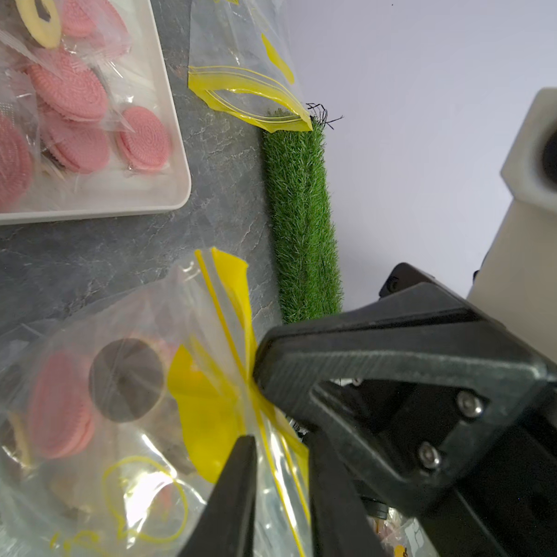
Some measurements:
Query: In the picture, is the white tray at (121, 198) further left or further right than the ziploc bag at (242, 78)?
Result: Left
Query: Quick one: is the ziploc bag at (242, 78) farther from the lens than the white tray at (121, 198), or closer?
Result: Farther
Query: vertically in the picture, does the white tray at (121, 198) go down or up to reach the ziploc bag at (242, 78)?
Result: Up
